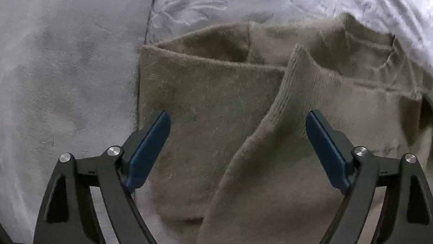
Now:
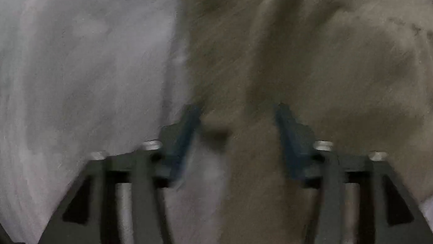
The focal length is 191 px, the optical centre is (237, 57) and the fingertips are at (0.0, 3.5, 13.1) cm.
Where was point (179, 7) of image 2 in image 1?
[135, 113]
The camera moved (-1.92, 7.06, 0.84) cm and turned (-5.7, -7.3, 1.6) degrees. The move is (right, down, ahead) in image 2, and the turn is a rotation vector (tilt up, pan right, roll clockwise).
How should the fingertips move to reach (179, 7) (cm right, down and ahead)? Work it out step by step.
Same point in image 1: (135, 113)
Lens distortion: too large to triangulate
Depth ≈ 13.8 cm
Right of the camera ≈ -4.4 cm
Down from the camera ≈ -3.8 cm
From the fingertips = (right, down, depth) − fingertips = (-4.4, -3.8, 13.8) − (0.0, 3.5, 13.1) = (-4.4, -7.3, 0.7) cm
If I closed now, would that point be between the fingertips? no
